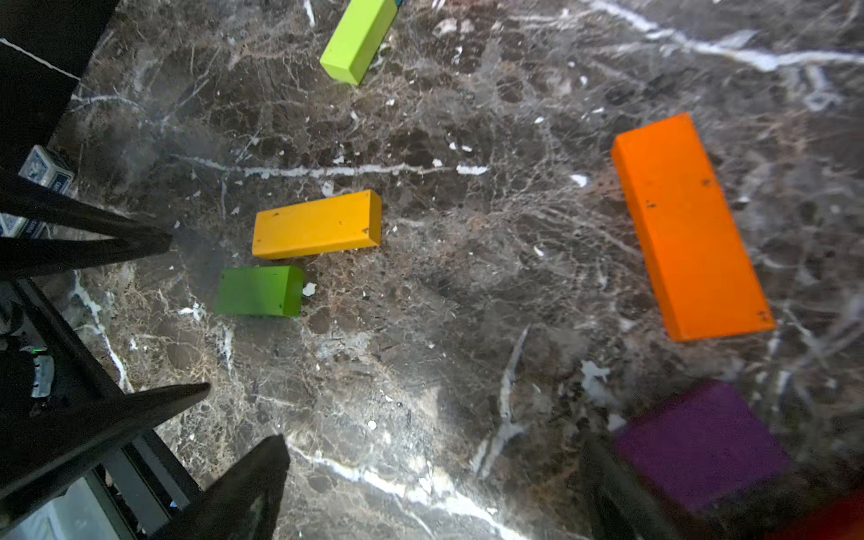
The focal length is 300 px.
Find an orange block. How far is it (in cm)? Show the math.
Pixel: (712, 302)
Edges: (651, 124), (724, 335)
Size in pixels = sqrt((724 - 651)^2 + (335 - 124)^2) = 223 px
True size: about 8.8 cm
Depth = focal length * true size / size in pixels = 300 * 8.8 / 223 = 11.8 cm
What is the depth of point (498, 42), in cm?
18.7
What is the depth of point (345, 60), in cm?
20.9
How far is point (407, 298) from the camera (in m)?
0.176
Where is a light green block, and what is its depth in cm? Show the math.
Pixel: (364, 25)
Edges: (338, 25), (378, 46)
Size in pixels = sqrt((378 - 338)^2 + (46 - 25)^2) = 45 px
True size: about 3.3 cm
Depth = focal length * true size / size in pixels = 300 * 3.3 / 45 = 22.0 cm
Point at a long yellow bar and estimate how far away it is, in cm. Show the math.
Pixel: (337, 223)
Edges: (313, 201), (320, 253)
Size in pixels = sqrt((320 - 313)^2 + (253 - 201)^2) = 52 px
True size: about 3.2 cm
Depth = focal length * true size / size in pixels = 300 * 3.2 / 52 = 18.5 cm
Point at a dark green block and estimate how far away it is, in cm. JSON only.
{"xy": [256, 291], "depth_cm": 19.6}
